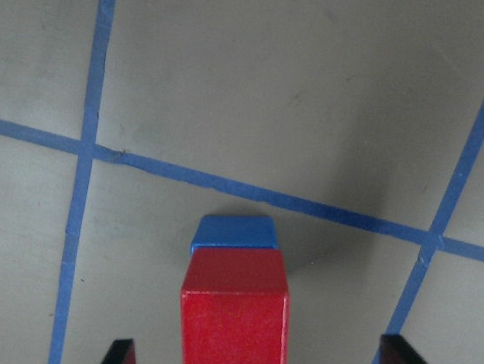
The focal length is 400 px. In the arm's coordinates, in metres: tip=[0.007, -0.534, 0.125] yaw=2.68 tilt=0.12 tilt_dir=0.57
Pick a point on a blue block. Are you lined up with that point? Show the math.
Blue block: pixel (218, 231)
Where the gripper would land: (254, 316)
Error right in the picture ≈ -0.021 m
Error up in the picture ≈ 0.021 m
Picture right, in the arm's axes = (cos(yaw), sin(yaw)) = (cos(2.68), sin(2.68)) = (-0.895, 0.445)
Picture up, in the arm's axes = (-sin(yaw), cos(yaw)) = (-0.445, -0.895)
Move = error right × picture right + error up × picture up = -0.021 × (-0.895, 0.445) + 0.021 × (-0.445, -0.895) = (0.009, -0.028) m
Target = tip + move = (0.007, -0.534) + (0.009, -0.028) = (0.016, -0.562) m
Distance to move = √(0.009² + (-0.028)²) = 0.029 m
Lined up (within 0.02 m)? 0.029 ≥ 0.02, so no
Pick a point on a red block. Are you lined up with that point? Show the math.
Red block: pixel (234, 290)
Where the gripper would land: (254, 316)
Error right in the picture ≈ -0.008 m
Error up in the picture ≈ 0.013 m
Picture right, in the arm's axes = (cos(yaw), sin(yaw)) = (cos(2.68), sin(2.68)) = (-0.895, 0.445)
Picture up, in the arm's axes = (-sin(yaw), cos(yaw)) = (-0.445, -0.895)
Move = error right × picture right + error up × picture up = -0.008 × (-0.895, 0.445) + 0.013 × (-0.445, -0.895) = (0.001, -0.015) m
Target = tip + move = (0.007, -0.534) + (0.001, -0.015) = (0.008, -0.549) m
Distance to move = √(0.001² + (-0.015)²) = 0.015 m
Lined up (within 0.02 m)? 0.015 < 0.02, so yes
